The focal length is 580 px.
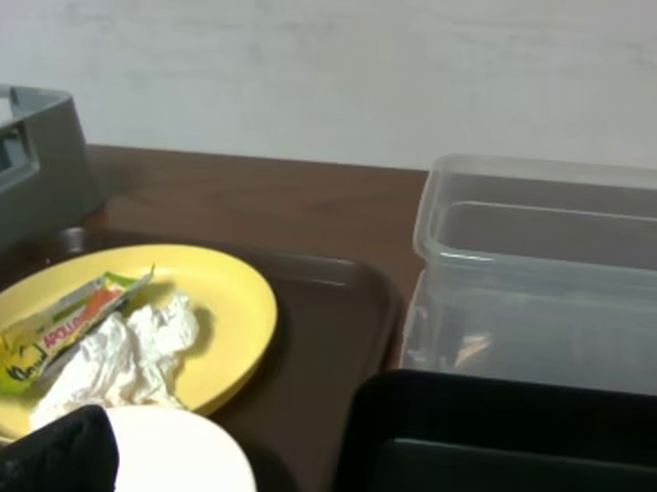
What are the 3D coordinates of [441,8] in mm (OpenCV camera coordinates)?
(106, -221, 528)

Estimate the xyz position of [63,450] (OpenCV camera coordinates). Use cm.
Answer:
(-3.9, 3.1, 9.1)

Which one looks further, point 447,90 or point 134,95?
point 134,95

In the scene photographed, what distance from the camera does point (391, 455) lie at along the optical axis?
0.290 metres

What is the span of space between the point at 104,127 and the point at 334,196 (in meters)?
0.294

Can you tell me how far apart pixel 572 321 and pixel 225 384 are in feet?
0.738

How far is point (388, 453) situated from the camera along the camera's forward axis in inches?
11.47

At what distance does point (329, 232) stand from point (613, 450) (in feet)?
0.941

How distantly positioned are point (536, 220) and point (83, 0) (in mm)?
505

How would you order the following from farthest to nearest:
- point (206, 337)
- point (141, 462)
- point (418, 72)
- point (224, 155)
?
point (224, 155) > point (418, 72) > point (206, 337) > point (141, 462)

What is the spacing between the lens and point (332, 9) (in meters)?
0.552

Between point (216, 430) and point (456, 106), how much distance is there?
1.390 feet

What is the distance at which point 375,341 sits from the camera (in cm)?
36.6

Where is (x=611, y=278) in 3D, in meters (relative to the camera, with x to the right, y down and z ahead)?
(0.178, 0.021, 0.346)

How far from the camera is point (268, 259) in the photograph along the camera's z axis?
1.442 ft

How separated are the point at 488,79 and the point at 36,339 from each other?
43.7 cm

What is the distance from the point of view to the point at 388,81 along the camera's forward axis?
1.881 ft

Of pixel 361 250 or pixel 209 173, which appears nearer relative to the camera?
pixel 361 250

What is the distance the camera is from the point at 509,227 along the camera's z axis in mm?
379

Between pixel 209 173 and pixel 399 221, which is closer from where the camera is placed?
pixel 399 221

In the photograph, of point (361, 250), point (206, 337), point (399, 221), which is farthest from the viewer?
point (399, 221)

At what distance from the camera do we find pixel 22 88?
53.5 cm

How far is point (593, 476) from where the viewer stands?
0.272 meters
